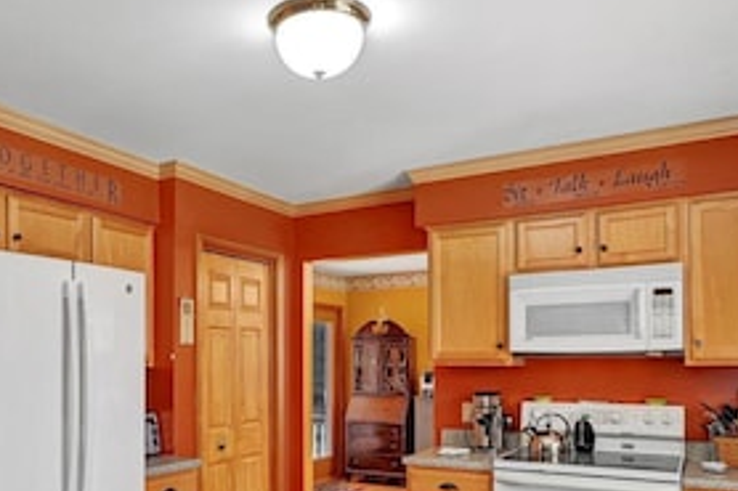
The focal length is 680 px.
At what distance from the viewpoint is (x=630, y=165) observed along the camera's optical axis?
3.59m

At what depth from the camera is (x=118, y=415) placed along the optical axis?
2653 millimetres

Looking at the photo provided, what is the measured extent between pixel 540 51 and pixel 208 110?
1.33 meters

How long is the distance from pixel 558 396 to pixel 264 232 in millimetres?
2013

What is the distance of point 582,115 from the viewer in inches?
128

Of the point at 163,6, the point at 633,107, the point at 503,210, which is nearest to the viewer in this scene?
the point at 163,6

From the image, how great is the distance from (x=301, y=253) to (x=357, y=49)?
2.57m

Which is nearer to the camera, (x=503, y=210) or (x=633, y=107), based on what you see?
(x=633, y=107)

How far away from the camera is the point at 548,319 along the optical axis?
3.48m

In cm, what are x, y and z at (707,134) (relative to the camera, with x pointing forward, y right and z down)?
(343, 149, -46)

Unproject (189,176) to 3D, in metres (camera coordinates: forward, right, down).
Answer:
(3.76, -1.00, -0.36)

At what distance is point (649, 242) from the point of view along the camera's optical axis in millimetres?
3490

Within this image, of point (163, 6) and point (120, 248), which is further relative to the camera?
point (120, 248)

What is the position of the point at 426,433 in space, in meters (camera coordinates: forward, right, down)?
(7.07, 0.57, 2.01)

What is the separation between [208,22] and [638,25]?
1.37 m

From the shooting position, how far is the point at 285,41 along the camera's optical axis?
86.3 inches

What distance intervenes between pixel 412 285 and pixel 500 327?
13.4ft

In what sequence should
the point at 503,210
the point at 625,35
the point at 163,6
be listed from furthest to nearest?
the point at 503,210
the point at 625,35
the point at 163,6

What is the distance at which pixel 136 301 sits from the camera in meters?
2.85

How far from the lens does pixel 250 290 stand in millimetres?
4254

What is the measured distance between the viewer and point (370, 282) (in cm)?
791

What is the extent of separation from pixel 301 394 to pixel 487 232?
1616mm

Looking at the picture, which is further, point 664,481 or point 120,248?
point 120,248
